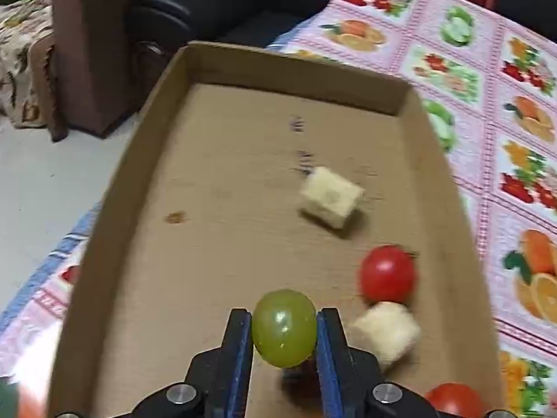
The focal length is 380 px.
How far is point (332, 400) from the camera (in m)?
0.08
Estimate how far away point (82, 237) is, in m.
0.22
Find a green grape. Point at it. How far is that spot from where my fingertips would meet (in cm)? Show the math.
Where the fingertips would meet: pixel (282, 321), depth ≈ 13.1 cm
Green grape: pixel (286, 314), depth ≈ 11.7 cm
Forward = object depth − fingertip depth = 11.7 − 13.1 = -1.4 cm
Right of the fingertips ≈ 0.1 cm
Down from the fingertips ≈ -0.6 cm
Distance = √(forward² + right² + down²) = √((-1.4)² + 0.1² + (-0.6)²) = 1.5 cm
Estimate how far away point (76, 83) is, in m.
1.19
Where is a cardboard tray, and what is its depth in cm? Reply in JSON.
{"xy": [199, 227], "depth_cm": 22.8}
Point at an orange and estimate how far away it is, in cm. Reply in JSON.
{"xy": [551, 300], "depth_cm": 23.5}
